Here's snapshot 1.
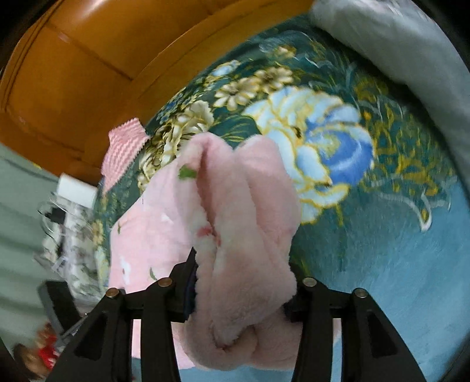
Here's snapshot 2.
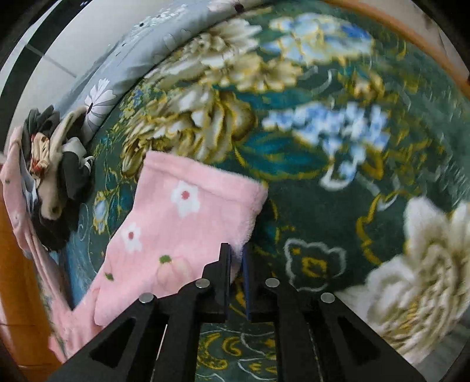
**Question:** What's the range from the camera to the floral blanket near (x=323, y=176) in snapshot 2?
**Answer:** 13.2 centimetres

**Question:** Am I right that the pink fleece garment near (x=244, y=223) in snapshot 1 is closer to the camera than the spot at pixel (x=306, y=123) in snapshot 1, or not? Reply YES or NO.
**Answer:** YES

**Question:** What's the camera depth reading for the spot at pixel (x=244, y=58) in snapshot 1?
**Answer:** 28.6 centimetres

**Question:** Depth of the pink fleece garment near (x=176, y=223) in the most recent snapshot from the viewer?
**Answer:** 15.6 centimetres

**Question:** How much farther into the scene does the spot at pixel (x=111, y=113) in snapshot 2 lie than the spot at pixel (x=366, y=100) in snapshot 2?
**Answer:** 18.8 centimetres

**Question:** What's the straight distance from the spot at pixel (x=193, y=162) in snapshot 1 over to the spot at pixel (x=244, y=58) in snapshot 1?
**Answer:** 32.2 centimetres

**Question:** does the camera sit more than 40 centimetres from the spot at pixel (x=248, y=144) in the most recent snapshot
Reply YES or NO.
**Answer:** NO

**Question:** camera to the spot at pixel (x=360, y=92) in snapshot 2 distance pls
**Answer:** 12.9 centimetres

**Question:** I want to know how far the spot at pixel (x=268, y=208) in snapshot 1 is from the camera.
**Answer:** 10.6 centimetres

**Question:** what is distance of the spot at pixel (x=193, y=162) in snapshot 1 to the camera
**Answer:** 11.0 centimetres

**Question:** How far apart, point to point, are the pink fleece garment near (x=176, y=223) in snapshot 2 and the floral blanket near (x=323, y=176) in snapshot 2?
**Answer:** 13.3 centimetres

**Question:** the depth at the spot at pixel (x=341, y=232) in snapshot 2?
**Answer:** 11.8 centimetres

